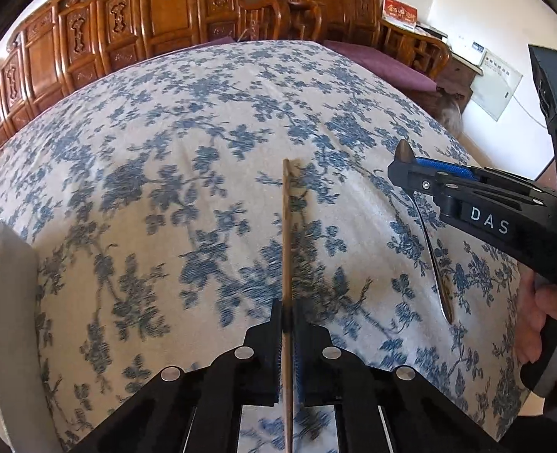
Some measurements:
How far is the handle at (436, 270) from the wooden chopstick at (286, 232), in centimetres? Leave out the unit.
11.7
More than 6 centimeters between the camera and the spot at pixel (475, 320)? True or false?
True.
farther from camera: the wooden chopstick at (286, 232) than the spot at pixel (109, 164)? True or false?
False.
From the camera, how far is the handle at (436, 270), in centimetres? Leave out the unit.
14.8
I'd like the distance from the camera to the spot at pixel (270, 386). [centimetres] Leave out the unit.
6.3
By how much does the camera's distance to the spot at pixel (415, 127) exceed its distance to the spot at pixel (399, 346), in centimetres? Leave out the unit.
15.0
Estimate the camera's range to the spot at pixel (334, 274). [centimetres] Leave out the unit.
14.4
